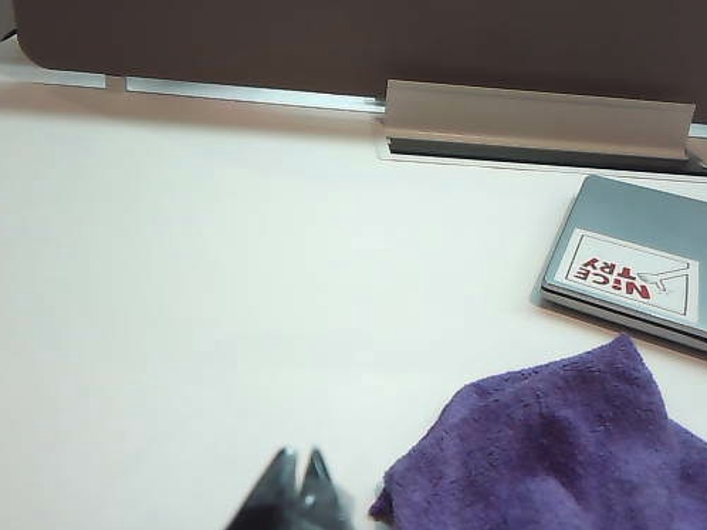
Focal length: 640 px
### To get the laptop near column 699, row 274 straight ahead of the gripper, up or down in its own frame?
down

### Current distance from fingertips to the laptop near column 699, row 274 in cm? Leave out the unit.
44.5

